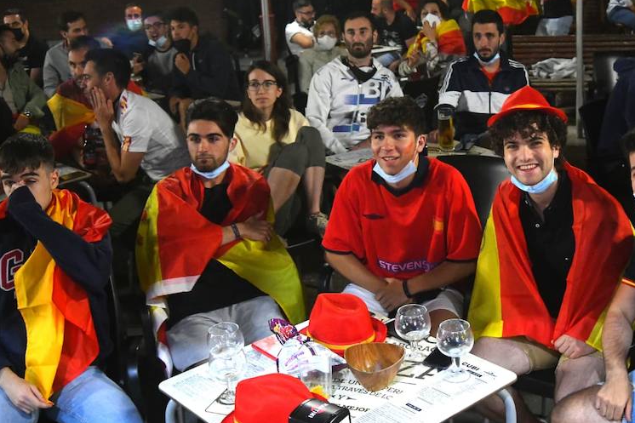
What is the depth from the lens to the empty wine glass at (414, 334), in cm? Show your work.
Edges: (409, 303), (418, 358)
Actual size across the line of sight ≈ 17.3 cm
Size in pixels = √((418 − 409)² + (358 − 303)²) = 56 px
Focal length ≈ 910 px
Distance from the camera = focal length × actual size ÷ size in pixels = 910 × 17.3 ÷ 56 = 281.1 cm
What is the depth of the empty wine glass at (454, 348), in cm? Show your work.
Edges: (451, 318), (463, 381)
Actual size across the line of sight ≈ 18.9 cm
Size in pixels = √((463 − 451)² + (381 − 318)²) = 64 px
Distance from the camera = focal length × actual size ÷ size in pixels = 910 × 18.9 ÷ 64 = 268.7 cm
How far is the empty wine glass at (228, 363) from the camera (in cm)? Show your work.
Edges: (226, 322), (229, 405)
Actual size across the line of sight ≈ 25.0 cm
Size in pixels = √((229 − 226)² + (405 − 322)²) = 83 px
Distance from the camera = focal length × actual size ÷ size in pixels = 910 × 25.0 ÷ 83 = 274.1 cm
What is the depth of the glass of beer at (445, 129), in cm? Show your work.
Edges: (445, 104), (447, 150)
Actual size across the line of sight ≈ 25.6 cm
Size in pixels = √((447 − 445)² + (150 − 104)²) = 46 px
Distance from the camera = focal length × actual size ÷ size in pixels = 910 × 25.6 ÷ 46 = 506.4 cm
